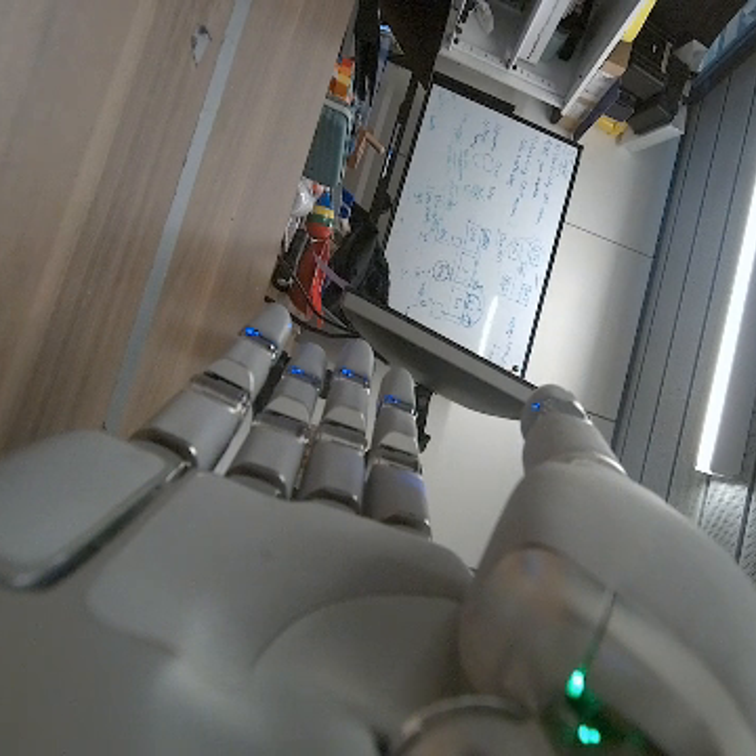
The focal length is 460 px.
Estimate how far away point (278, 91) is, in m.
0.368
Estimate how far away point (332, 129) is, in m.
0.635
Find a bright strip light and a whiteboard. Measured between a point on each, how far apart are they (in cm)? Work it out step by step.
Bright strip light: pixel (736, 316), depth ≈ 170.8 cm
Whiteboard: pixel (486, 221), depth ≈ 190.6 cm
Gap in the image plane ≈ 97.0 cm
Depth gap = 190.6 - 170.8 = 19.8 cm
Total distance = sqrt(gap in the image plane^2 + depth gap^2) = sqrt(97.0^2 + 19.8^2) = 99.0 cm
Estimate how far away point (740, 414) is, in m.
1.708
